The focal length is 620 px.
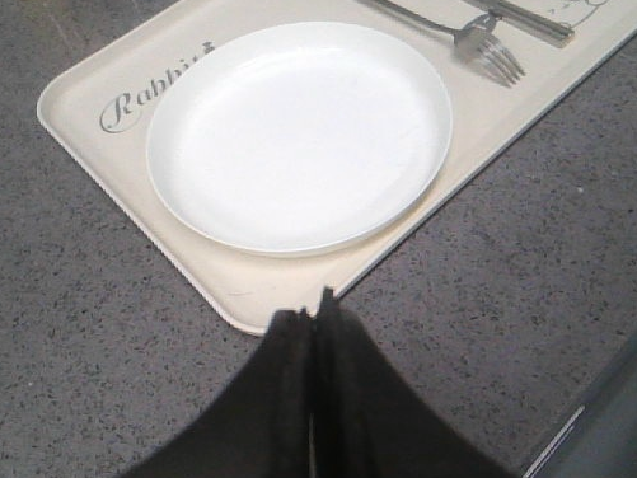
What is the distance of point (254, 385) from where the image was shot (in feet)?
0.29

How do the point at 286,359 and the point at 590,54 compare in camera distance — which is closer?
the point at 286,359

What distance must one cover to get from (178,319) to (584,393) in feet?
0.66

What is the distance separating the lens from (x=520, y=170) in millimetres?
356

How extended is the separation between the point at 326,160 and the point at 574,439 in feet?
0.64

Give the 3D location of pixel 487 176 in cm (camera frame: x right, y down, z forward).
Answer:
(9.7, -3.6, 35.7)

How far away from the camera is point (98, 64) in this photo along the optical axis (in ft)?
1.46

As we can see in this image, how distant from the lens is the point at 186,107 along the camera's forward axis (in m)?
0.40

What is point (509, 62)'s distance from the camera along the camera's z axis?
402 millimetres

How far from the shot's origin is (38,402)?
31.7 centimetres

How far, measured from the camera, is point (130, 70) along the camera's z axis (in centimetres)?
44.6

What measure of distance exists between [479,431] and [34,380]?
0.723ft

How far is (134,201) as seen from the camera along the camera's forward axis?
37.5cm

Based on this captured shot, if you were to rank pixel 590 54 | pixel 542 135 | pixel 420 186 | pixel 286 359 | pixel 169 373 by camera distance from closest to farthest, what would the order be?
pixel 286 359
pixel 169 373
pixel 420 186
pixel 542 135
pixel 590 54

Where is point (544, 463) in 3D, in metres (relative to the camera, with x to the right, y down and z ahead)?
(0.096, 0.095, 0.272)

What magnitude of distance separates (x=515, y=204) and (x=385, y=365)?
0.27 meters

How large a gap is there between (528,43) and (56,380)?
0.35 meters

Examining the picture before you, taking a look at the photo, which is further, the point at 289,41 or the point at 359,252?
the point at 289,41

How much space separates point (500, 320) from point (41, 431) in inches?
9.04

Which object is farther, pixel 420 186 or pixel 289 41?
pixel 289 41

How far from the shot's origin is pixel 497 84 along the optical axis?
39.3cm

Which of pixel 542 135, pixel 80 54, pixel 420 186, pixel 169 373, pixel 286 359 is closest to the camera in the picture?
pixel 286 359

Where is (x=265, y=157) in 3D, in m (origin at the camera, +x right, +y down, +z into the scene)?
(-0.033, -0.050, 0.379)
